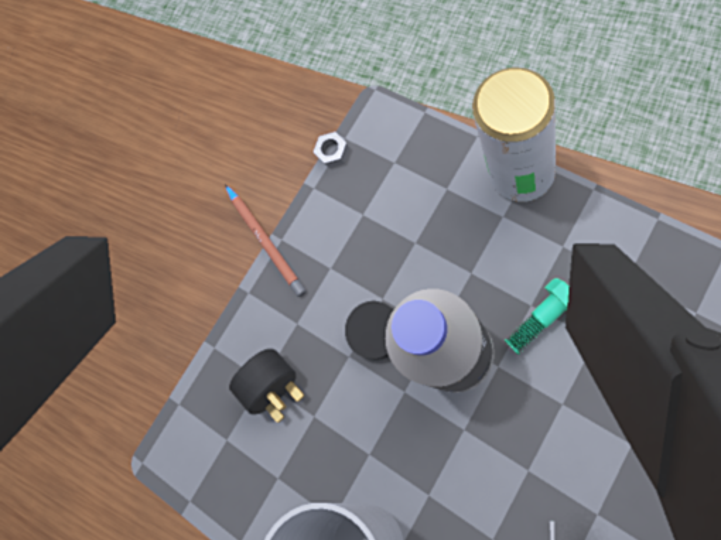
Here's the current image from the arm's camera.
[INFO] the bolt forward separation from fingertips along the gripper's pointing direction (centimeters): 32.0
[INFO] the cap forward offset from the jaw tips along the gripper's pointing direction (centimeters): 34.6
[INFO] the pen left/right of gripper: left
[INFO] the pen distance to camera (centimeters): 57.6
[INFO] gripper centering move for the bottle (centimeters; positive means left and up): [-3.7, -12.1]
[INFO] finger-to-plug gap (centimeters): 38.9
